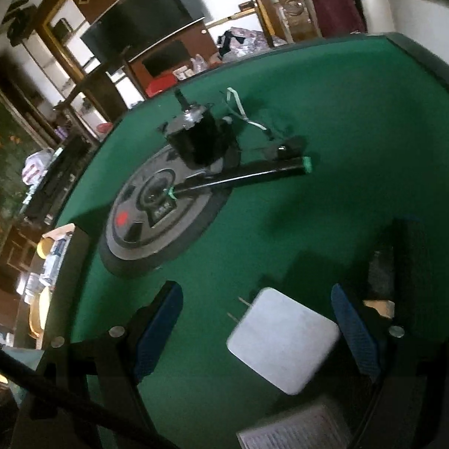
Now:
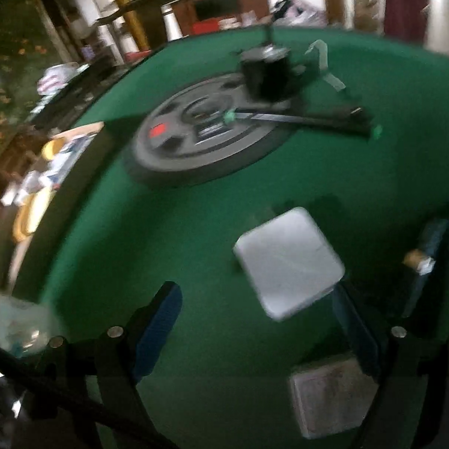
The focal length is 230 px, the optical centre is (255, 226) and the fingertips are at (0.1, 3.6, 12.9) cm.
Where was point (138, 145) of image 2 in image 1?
[109, 237]
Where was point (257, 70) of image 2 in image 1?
[184, 139]
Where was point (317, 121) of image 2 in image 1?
[244, 177]
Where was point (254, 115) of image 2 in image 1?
[189, 189]
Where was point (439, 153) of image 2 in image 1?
[390, 155]
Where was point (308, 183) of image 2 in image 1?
[256, 242]
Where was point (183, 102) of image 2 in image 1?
[137, 185]
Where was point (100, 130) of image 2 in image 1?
[74, 231]
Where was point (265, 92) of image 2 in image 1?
[198, 159]
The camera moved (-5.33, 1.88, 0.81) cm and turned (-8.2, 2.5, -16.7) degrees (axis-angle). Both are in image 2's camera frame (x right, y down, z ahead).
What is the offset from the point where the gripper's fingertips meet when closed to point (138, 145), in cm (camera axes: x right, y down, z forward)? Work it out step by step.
In image 1: (109, 237)
Lens distortion: too large to triangulate
Depth by eye ≈ 23.9 cm
Right of the camera ≈ -14.0 cm
Down from the camera ≈ -9.8 cm
Offset = (right, down, depth) - fingertips = (-14.0, -9.8, 23.9) - (0.1, 3.6, 12.9) = (-14.1, -13.4, 11.0) cm
Would closing now pinch that exact spot? no
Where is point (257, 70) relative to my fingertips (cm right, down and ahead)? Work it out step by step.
In image 1: (184, 139)
Lens distortion: too large to triangulate
Depth by eye ≈ 19.6 cm
Right of the camera ≈ 0.2 cm
Down from the camera ≈ -15.9 cm
Offset = (right, down, depth) - fingertips = (0.2, -15.9, 19.6) - (0.1, 3.6, 12.9) = (0.1, -19.5, 6.7) cm
Would closing now pinch that exact spot? no
